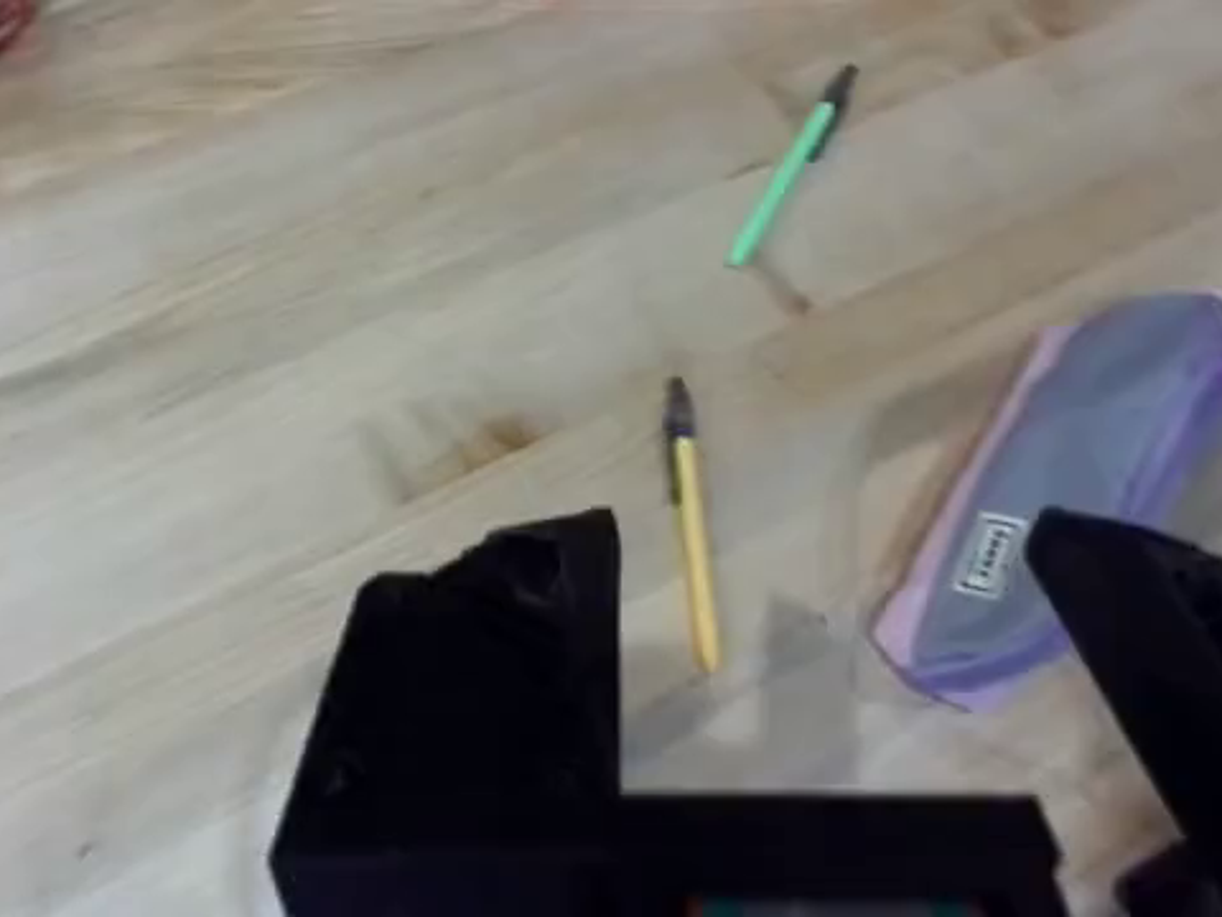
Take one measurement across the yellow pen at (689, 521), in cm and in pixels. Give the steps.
Real size ≈ 14.6 cm
Edges: (674, 378), (706, 671)
Apparent size = √((706 - 674)² + (671 - 378)²) = 295 px
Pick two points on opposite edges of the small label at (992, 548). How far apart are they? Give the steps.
Real size ≈ 3.8 cm
Edges: (976, 595), (1004, 518)
Apparent size = √((1004 - 976)² + (595 - 518)²) = 82 px
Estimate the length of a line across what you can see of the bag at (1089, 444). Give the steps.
Real size ≈ 22.4 cm
Edges: (909, 680), (1205, 294)
Apparent size = √((1205 - 909)² + (680 - 294)²) = 486 px
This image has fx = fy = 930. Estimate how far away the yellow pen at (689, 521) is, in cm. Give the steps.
Depth = focal length · real size / apparent size = 930 · 14.6 / 295 = 46.0 cm
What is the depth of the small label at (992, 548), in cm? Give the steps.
Depth = focal length · real size / apparent size = 930 · 3.8 / 82 = 43.1 cm
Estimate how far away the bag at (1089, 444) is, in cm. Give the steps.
Depth = focal length · real size / apparent size = 930 · 22.4 / 486 = 42.9 cm
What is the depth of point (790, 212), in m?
0.51
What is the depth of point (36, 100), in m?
0.47
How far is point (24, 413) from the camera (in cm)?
43.2
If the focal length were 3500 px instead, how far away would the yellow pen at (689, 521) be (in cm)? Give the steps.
Depth = focal length · real size / apparent size = 3500 · 14.6 / 295 = 173.2 cm
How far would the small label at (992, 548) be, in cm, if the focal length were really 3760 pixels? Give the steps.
Depth = focal length · real size / apparent size = 3760 · 3.8 / 82 = 174.2 cm
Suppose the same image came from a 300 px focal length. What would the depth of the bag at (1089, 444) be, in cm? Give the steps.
Depth = focal length · real size / apparent size = 300 · 22.4 / 486 = 13.8 cm
